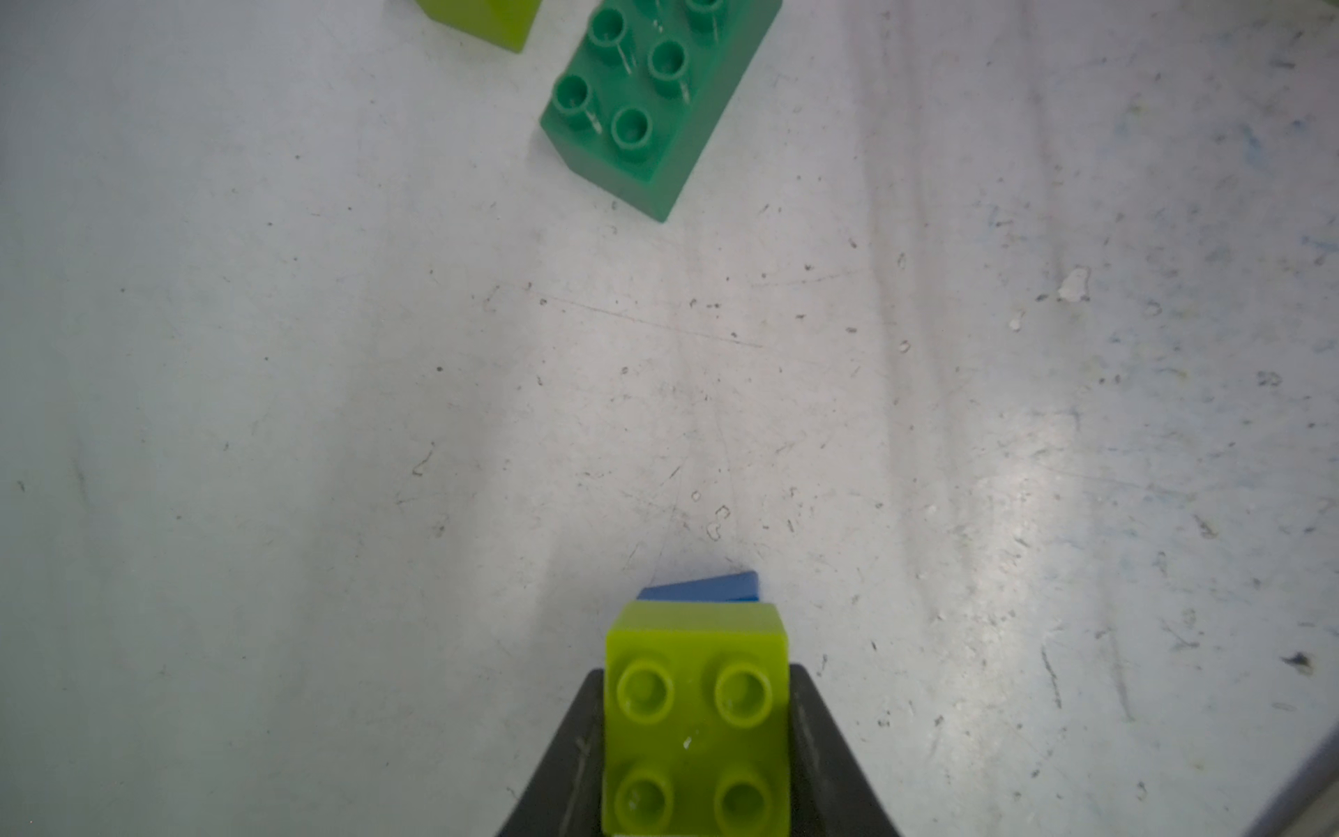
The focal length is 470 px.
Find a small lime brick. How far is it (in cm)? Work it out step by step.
Pixel: (696, 725)
Edges: (604, 718), (789, 718)
Size in the image = 789 - 604 = 185 px
Physical size ≈ 2.9 cm
Depth = focal length · physical size / size in the image = 470 · 2.9 / 185 = 7.4 cm
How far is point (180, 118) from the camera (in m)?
0.128
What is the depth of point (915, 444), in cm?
11.2
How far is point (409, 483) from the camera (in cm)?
12.2
